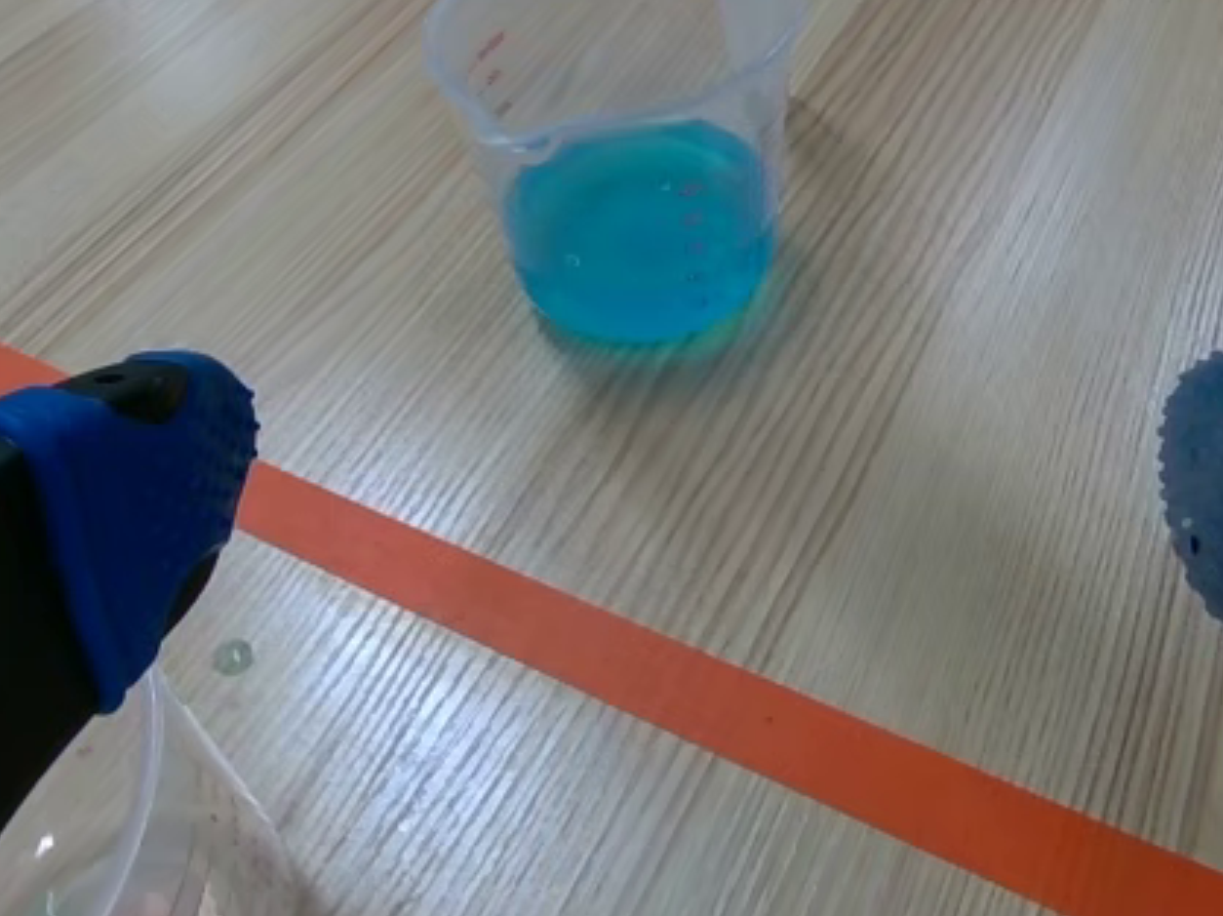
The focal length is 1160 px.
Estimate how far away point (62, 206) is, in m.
0.41
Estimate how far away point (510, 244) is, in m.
0.31
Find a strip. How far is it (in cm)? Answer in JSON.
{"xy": [1151, 899], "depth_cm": 20.9}
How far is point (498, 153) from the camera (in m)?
0.27
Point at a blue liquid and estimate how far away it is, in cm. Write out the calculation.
Location: (639, 229)
Opposite edges: (517, 265), (771, 208)
Size in pixels = √((771 - 517)² + (265 - 208)²) = 260 px
Actual size ≈ 6.8 cm
Distance from the camera = focal length × actual size / size in pixels = 1160 × 6.8 / 260 = 30.3 cm
